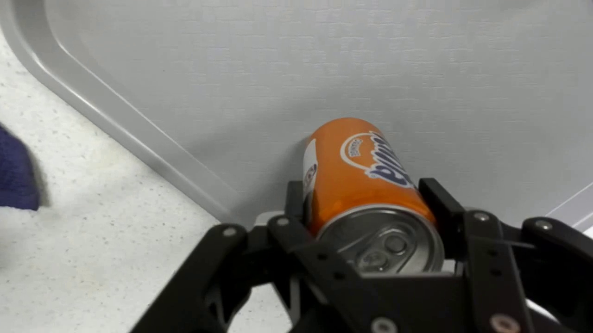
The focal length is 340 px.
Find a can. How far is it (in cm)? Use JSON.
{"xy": [367, 211], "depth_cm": 13.2}
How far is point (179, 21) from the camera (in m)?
0.217
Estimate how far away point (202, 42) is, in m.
0.222
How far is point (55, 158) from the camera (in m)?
0.253
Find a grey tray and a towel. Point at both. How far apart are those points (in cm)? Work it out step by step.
Grey tray: pixel (209, 79), depth ≈ 23.1 cm
Towel: pixel (19, 192), depth ≈ 25.0 cm
Offset in the image plane ≈ 16.5 cm
Depth offset = 25.0 - 23.1 = 1.9 cm
Total distance = √(offset in the image plane² + depth offset²) = √(16.5² + 1.9²) = 16.6 cm
